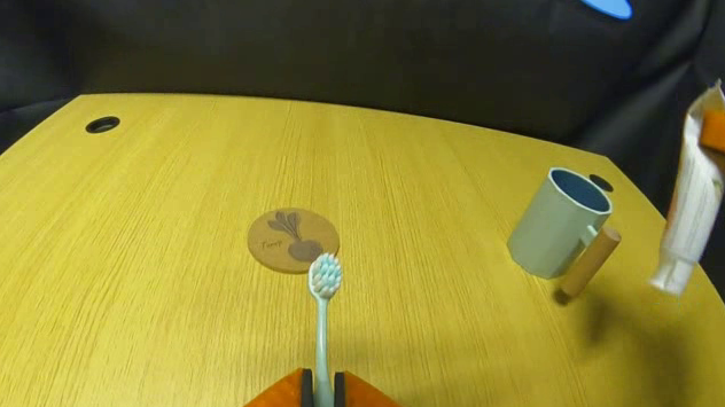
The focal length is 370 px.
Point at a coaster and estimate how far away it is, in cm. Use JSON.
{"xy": [290, 235], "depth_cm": 32.0}
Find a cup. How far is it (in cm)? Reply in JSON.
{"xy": [571, 206], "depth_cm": 26.0}
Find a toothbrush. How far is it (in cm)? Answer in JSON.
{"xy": [326, 275], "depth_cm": 16.8}
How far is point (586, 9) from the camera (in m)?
0.41
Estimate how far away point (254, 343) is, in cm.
23.2
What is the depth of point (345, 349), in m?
0.24
